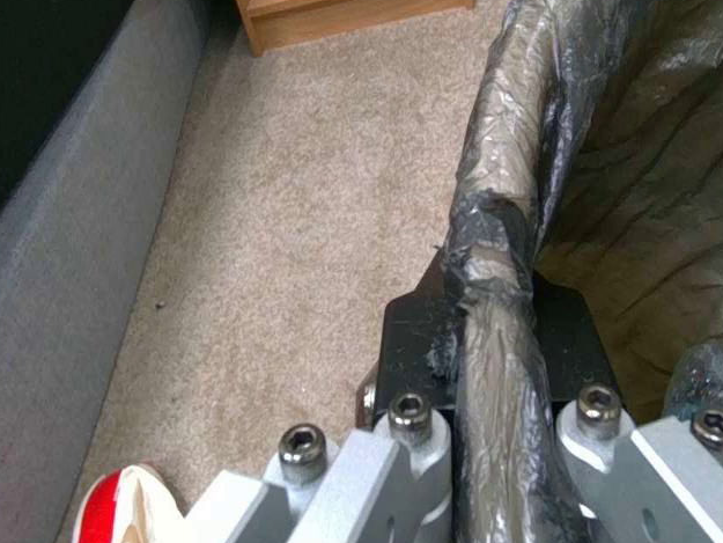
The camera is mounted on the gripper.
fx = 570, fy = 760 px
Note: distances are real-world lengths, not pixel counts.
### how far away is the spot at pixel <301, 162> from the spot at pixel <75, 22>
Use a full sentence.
The spot at pixel <301, 162> lies at a distance from the spot at pixel <75, 22> of about 28.1 centimetres.

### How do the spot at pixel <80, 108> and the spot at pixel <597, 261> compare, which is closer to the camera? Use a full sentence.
Looking at the spot at pixel <80, 108> and the spot at pixel <597, 261>, what sits nearer the lens is the spot at pixel <597, 261>.

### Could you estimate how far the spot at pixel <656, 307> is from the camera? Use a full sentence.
Measured from the camera, the spot at pixel <656, 307> is 20.9 centimetres away.

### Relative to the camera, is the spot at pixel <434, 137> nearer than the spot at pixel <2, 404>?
no

